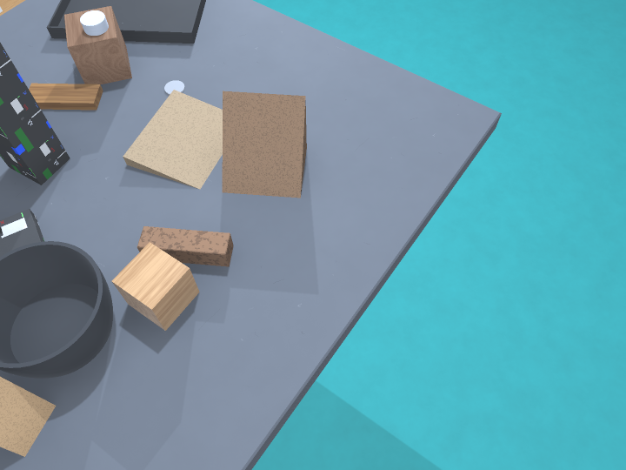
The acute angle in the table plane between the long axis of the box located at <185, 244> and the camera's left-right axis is 6°.
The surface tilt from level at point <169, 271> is 0°.
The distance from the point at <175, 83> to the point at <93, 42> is 10.3 centimeters.
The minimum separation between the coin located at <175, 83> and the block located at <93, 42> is 4.8 centimeters.
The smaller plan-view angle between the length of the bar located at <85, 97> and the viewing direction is 88°.
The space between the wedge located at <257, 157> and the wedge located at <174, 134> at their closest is 0.4 centimeters.
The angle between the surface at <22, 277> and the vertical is 10°.
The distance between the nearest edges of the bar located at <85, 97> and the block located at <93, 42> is 0.6 centimeters.
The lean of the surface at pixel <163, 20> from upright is 90°.
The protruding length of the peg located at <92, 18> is 1.4 centimeters.
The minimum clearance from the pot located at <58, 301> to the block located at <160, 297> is 0.5 centimeters.
